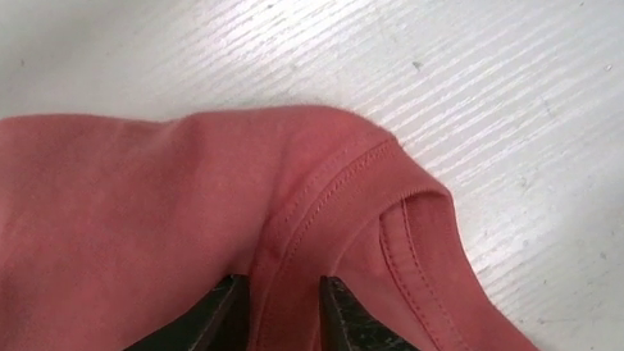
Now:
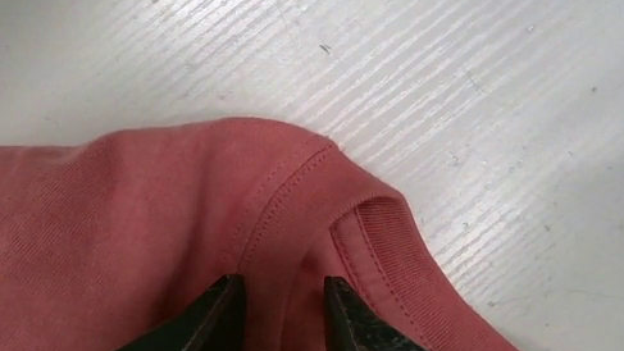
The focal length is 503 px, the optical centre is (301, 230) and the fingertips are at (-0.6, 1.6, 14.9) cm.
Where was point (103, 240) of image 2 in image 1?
[185, 205]
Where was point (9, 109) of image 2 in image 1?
[126, 88]
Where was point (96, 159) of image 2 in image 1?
[184, 135]
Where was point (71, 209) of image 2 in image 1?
[160, 175]
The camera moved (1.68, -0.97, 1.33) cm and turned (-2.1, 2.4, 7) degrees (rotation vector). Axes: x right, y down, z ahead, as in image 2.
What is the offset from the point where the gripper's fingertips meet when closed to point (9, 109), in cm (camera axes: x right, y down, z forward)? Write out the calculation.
In image 1: (126, 88)
Lens distortion: small
Corrected for the turn = (126, 88) rotated by (2.1, -2.4, -7) degrees = (82, 90)
Shift in x = 82 − 9 = 73 px
Pixels from centre = 82 − 301 = -219 px
Depth = (focal length × move right − pixels from centre × move ahead) / shift = (503 × 1.68 − (-219) × 1.33) / 73 = (845.04 − (-291.27)) / 73 = 1136.31 / 73 = 15.6 cm
Right of the camera ≈ -9.2 cm
Down from the camera ≈ -3.8 cm
Offset = (right, down, depth) − fingertips = (-9.2, -3.8, 15.6) − (-0.6, 1.6, 14.9) = (-8.6, -5.4, 0.7) cm
Between the fingers? no
